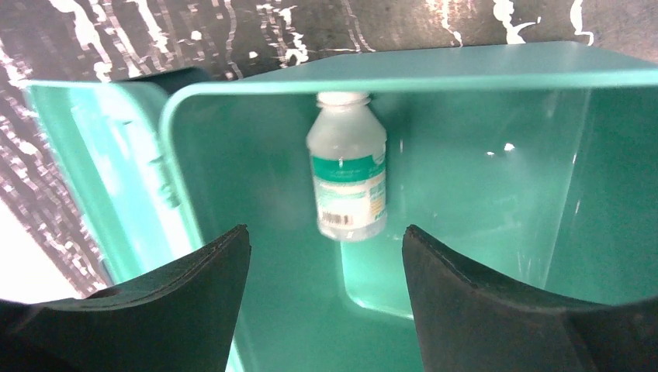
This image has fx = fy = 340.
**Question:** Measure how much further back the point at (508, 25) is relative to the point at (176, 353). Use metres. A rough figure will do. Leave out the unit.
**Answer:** 0.09

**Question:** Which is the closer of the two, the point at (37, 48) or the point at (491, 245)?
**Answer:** point at (491, 245)

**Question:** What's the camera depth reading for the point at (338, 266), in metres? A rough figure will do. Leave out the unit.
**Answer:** 0.28

